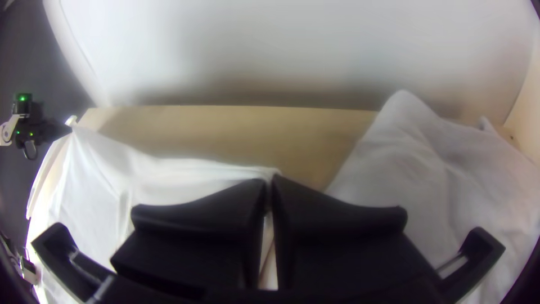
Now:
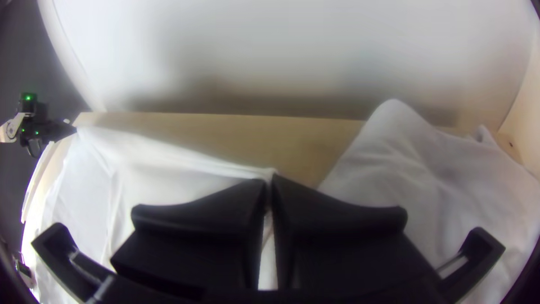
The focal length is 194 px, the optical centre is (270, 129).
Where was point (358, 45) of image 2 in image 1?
[366, 40]
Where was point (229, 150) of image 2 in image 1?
[249, 140]
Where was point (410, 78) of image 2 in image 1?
[415, 72]
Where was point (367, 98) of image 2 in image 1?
[374, 90]
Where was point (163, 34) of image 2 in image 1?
[173, 29]
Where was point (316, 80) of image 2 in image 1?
[325, 73]
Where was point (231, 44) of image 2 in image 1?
[242, 39]
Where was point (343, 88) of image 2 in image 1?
[352, 81]
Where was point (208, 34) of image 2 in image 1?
[219, 29]
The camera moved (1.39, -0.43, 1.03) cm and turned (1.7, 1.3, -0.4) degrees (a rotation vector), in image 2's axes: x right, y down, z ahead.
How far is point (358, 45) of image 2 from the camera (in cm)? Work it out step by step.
In image 1: (366, 40)
Lens distortion: too large to triangulate
Estimated depth ≈ 29.7 cm
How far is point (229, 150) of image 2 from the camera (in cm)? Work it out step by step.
In image 1: (249, 140)
Lens distortion: small
With the camera's turn undone = (249, 140) rotated by (-1.7, -1.3, 0.4) degrees = (244, 146)
Parallax in x = 244 − 229 = 15 px
Pixels from centre = 244 − 270 = -26 px
Depth = (focal length × move right − pixels from centre × move ahead) ÷ parallax = (194 × 1.39 − (-26) × 1.03) ÷ 15 = (269.66 − (-26.78)) ÷ 15 = 296.44 ÷ 15 = 19.8 cm
